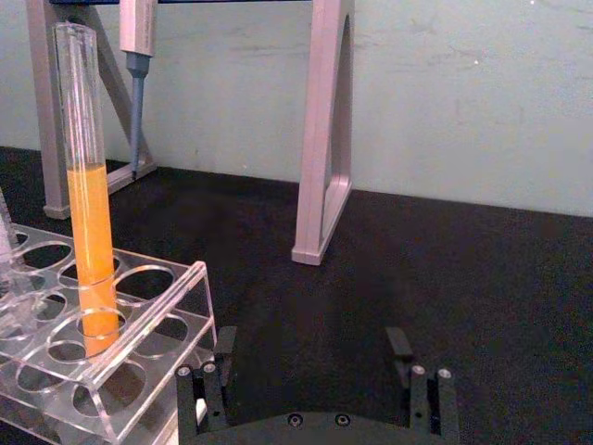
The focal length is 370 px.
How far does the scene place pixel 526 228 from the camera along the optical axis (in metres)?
0.38

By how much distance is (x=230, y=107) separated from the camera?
0.47 metres

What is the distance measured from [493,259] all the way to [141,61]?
349 millimetres

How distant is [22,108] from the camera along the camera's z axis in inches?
22.55

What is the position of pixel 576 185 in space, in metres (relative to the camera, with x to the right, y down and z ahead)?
(0.306, -0.040, 0.392)

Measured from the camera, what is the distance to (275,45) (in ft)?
1.37

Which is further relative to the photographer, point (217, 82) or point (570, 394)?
point (217, 82)

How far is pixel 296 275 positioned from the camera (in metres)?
0.30

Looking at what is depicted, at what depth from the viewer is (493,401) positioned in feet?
0.66

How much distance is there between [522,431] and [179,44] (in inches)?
19.44

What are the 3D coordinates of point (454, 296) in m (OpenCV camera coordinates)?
(0.124, 0.057, 0.281)

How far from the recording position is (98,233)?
19.1 cm

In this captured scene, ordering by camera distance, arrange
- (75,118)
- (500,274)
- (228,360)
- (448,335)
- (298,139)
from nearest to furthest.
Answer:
(228,360) < (75,118) < (448,335) < (500,274) < (298,139)

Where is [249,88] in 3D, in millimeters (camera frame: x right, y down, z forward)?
(-55, -165, 448)

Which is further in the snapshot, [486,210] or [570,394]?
[486,210]

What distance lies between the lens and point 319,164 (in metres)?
0.29

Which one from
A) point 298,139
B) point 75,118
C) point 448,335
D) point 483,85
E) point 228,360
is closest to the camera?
point 228,360

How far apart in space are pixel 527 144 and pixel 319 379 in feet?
1.12

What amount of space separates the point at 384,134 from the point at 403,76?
6.6 centimetres

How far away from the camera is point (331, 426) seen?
0.319 feet

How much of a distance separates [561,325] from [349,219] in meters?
0.20

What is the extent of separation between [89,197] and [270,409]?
14.8 centimetres
